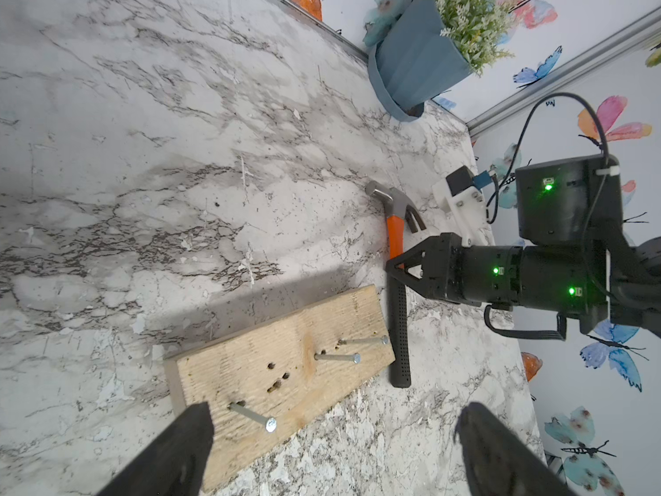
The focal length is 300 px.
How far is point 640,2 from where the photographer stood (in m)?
0.501

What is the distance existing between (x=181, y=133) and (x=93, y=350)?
175 mm

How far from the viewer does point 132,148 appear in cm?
23.7

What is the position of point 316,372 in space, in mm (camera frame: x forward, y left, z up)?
(255, 11, -100)

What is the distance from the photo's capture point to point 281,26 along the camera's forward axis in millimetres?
379

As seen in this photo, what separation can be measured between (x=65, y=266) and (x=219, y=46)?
0.247m

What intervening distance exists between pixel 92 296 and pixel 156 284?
39 mm

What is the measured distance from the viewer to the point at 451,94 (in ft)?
2.157

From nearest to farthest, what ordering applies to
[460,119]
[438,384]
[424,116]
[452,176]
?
[452,176], [438,384], [424,116], [460,119]

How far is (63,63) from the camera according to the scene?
8.68 inches

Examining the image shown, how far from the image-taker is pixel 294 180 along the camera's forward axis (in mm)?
337

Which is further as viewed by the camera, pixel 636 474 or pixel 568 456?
pixel 568 456

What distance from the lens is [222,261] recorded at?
0.865 ft

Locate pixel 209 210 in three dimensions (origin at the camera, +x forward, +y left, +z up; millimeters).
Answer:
(267, 109, 31)

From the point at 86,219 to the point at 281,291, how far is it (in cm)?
16.2

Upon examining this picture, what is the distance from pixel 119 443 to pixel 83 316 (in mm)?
82

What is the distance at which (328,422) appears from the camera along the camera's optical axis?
0.297 meters

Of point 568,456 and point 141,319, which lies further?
point 568,456

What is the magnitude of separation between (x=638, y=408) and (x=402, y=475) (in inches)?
20.27

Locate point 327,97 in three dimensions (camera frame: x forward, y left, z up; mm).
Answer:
(409, 3, 194)

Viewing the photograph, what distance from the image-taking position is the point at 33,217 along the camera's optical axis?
19.1cm

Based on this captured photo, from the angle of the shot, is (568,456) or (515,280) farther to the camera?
(568,456)

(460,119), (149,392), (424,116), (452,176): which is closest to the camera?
(149,392)
